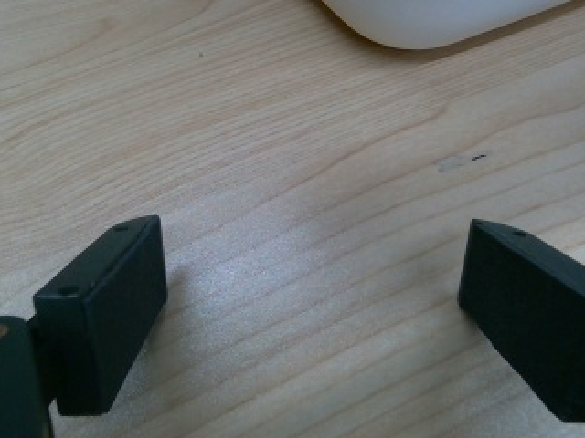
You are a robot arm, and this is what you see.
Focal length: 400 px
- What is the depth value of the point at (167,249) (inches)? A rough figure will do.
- Looks like 4in.
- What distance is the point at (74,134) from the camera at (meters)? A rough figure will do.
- Around 0.13m.
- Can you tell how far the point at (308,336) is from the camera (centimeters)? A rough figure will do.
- Its depth is about 10cm.
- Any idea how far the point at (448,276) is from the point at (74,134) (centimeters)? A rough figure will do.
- Just about 12cm.
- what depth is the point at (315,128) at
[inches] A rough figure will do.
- 5in, roughly.
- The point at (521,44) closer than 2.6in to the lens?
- Nope.
